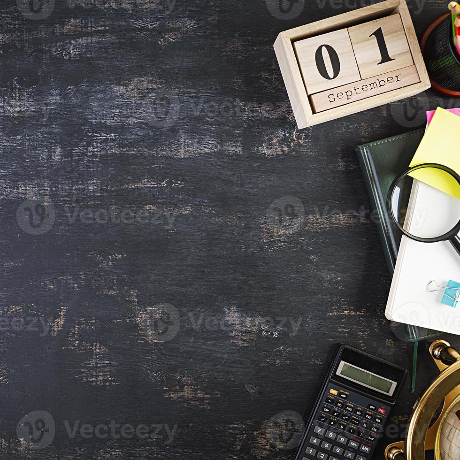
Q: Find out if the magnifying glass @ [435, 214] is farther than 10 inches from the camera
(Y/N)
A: Y
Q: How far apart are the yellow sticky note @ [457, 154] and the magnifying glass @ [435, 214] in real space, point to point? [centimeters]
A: Approximately 6.4 centimeters.
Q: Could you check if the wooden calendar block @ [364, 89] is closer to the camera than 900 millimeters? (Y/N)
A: Y
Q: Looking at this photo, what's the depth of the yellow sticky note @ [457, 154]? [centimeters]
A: Maybe 55.1 centimeters.
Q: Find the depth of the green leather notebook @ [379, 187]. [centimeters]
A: 56.2 centimeters, roughly.
